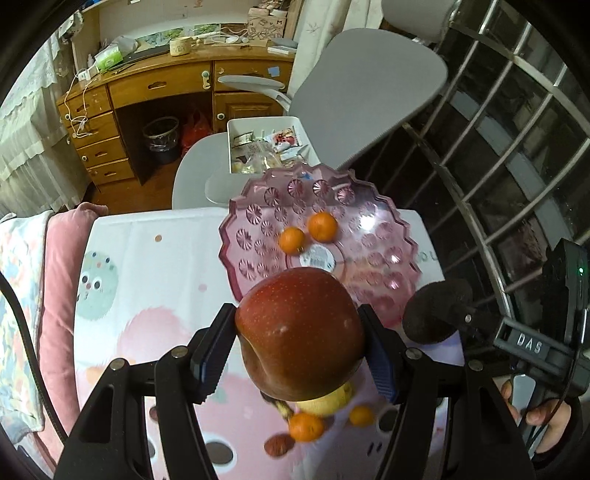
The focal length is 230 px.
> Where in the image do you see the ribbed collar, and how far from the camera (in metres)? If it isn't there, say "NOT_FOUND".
NOT_FOUND
